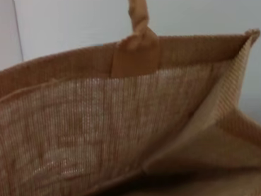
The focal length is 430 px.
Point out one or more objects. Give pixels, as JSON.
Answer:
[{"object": "handbag", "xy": [85, 123]}]

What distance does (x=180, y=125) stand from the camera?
420 mm

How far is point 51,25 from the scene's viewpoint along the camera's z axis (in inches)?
33.57

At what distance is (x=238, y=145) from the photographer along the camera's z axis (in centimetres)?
38.0

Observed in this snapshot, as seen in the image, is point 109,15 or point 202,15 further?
point 109,15

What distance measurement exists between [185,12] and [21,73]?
27.8cm

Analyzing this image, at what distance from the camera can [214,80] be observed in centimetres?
39.6

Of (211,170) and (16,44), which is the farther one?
(16,44)

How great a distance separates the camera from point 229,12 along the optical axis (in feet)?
1.618

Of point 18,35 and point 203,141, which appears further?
point 18,35

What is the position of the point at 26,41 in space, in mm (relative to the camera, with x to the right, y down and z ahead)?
(-229, -126, 961)

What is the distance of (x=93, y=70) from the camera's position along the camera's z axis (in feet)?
1.198

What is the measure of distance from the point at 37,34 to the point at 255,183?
650 mm

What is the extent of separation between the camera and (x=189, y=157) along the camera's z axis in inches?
16.52

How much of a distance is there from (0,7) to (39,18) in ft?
0.408

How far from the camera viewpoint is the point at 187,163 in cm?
42.8

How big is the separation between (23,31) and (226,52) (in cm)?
66.8

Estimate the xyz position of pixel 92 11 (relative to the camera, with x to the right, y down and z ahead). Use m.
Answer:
(-0.065, -0.146, 0.725)
